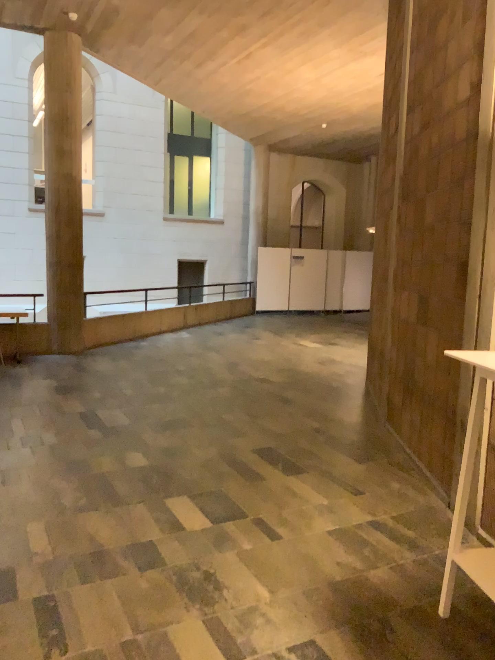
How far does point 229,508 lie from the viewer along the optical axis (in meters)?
3.44

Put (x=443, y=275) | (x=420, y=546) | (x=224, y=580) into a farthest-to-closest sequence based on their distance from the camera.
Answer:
(x=443, y=275) > (x=420, y=546) > (x=224, y=580)

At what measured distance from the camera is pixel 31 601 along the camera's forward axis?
2.45 m

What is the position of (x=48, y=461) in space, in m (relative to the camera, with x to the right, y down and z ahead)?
(-1.48, 0.99, 4.09)

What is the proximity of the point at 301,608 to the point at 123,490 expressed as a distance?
160 centimetres

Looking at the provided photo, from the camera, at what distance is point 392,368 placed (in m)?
4.98

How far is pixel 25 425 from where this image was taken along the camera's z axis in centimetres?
490

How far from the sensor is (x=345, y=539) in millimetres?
3105

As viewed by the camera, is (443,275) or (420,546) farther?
(443,275)

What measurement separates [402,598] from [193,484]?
1636 millimetres

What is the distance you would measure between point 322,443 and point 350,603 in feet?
7.14

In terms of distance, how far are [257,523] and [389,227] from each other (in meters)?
2.95

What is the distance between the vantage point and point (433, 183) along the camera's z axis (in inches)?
158

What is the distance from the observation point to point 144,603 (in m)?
2.46

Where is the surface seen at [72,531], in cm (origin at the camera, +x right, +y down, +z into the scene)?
(-98, 113, 308)

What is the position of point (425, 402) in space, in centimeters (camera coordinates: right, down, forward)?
(128, 54, 400)

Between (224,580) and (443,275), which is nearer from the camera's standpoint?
(224,580)

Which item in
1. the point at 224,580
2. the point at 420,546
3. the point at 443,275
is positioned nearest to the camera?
the point at 224,580

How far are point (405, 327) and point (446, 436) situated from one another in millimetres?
1325

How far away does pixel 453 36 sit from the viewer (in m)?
3.69

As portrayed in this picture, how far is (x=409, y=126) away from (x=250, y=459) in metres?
3.01

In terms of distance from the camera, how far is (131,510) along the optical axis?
11.0 ft
